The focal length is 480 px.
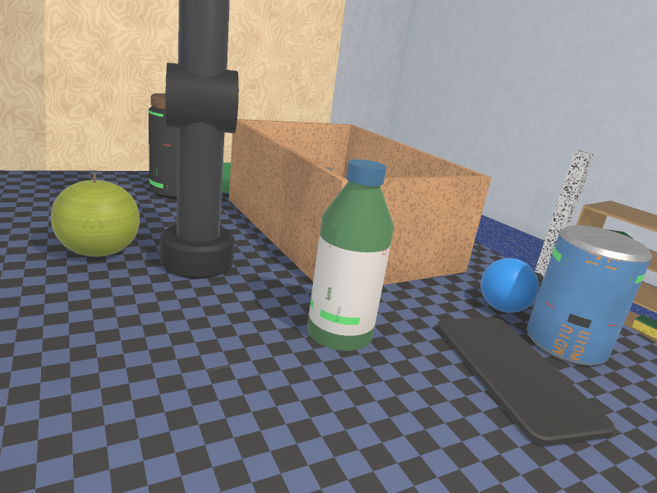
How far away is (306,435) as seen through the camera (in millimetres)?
313

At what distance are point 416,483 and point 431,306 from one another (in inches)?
9.10

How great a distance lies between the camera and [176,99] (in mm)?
419

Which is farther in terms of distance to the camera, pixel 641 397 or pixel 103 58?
pixel 103 58

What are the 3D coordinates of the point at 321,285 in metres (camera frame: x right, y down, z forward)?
(-0.006, 0.032, 0.394)

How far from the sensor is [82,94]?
0.85 meters

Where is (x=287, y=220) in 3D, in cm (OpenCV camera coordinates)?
(-4.7, -3.0, 55.5)

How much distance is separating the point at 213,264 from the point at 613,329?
37.2 cm

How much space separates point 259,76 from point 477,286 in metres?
0.66

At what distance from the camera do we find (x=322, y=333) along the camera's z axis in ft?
1.33

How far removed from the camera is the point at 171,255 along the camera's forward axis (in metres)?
0.48

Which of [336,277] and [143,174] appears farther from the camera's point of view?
[143,174]

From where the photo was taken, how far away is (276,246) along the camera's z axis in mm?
589

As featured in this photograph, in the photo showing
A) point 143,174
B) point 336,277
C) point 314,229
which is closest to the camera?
point 336,277

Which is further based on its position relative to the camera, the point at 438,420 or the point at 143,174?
the point at 143,174

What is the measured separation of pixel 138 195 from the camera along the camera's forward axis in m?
0.69

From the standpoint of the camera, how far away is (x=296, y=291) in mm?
490

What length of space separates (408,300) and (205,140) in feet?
0.84

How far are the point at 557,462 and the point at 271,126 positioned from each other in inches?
21.76

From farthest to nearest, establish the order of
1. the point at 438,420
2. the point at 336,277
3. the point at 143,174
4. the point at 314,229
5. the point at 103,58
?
the point at 103,58
the point at 143,174
the point at 314,229
the point at 336,277
the point at 438,420

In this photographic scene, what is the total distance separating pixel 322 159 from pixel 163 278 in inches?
14.64

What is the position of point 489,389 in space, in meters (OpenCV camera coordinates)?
(0.126, 0.111, 0.376)

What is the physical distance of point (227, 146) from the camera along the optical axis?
1011 mm
